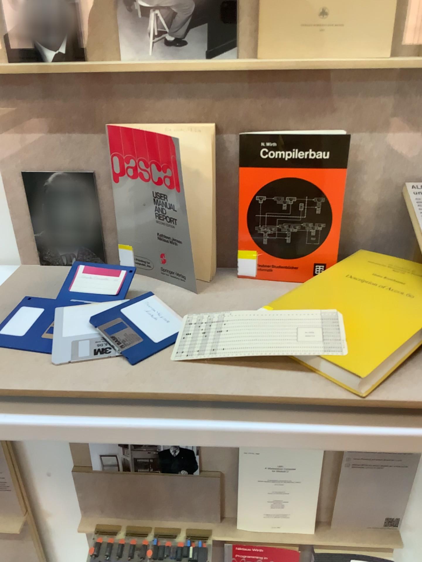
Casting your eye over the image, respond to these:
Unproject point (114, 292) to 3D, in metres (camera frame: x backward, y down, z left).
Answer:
(-0.61, 0.02, 0.12)

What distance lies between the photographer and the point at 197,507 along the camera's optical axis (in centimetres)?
104

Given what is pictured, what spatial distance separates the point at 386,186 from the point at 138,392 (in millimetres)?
440

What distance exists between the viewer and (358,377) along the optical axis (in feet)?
1.50

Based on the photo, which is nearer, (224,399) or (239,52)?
(224,399)

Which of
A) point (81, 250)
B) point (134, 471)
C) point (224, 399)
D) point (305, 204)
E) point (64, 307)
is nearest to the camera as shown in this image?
point (224, 399)

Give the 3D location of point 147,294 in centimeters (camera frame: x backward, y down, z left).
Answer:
(-63, 3, 8)

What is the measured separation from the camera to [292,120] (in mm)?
622

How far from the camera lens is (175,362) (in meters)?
0.51

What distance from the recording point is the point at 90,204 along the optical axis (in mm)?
693

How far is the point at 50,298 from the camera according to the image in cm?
62

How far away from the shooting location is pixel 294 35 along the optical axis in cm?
57

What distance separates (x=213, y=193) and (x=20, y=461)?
78 cm

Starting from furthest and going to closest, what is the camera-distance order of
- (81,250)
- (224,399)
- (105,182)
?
(81,250) → (105,182) → (224,399)

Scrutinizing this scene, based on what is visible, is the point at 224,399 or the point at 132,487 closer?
the point at 224,399

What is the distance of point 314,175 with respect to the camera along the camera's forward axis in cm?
61

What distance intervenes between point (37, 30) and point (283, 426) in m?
0.57

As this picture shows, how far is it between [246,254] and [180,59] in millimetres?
274

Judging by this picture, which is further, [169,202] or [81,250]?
[81,250]

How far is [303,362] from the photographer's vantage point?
0.49 meters

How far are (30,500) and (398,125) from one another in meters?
1.10

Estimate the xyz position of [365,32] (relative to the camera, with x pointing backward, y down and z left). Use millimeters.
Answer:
(-563, -292, -186)

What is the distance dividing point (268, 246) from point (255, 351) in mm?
206
